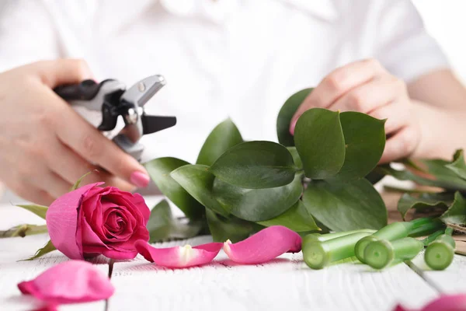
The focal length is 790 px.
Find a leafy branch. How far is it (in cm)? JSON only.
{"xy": [280, 177], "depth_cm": 51.7}
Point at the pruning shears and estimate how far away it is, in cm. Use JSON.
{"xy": [117, 106], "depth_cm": 63.3}
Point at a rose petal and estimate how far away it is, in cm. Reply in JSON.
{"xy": [69, 284], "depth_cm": 42.0}
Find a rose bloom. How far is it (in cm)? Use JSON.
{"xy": [98, 222], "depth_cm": 47.7}
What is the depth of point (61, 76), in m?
0.705
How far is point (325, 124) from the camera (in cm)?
48.7
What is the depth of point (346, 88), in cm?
64.3
